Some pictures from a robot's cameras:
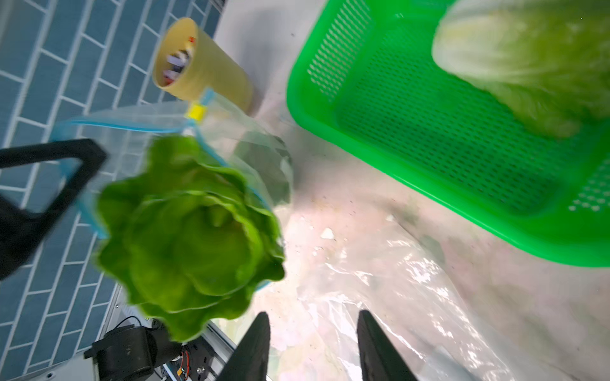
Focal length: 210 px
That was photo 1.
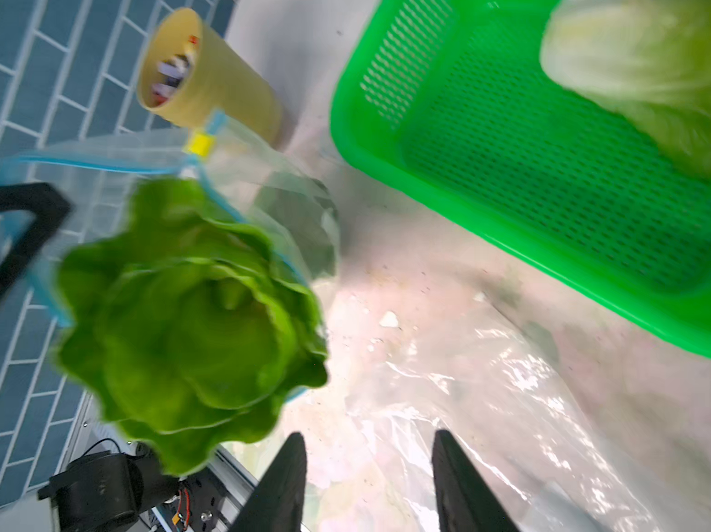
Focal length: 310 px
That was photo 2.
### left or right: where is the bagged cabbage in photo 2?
Left.

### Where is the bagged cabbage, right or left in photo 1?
Left.

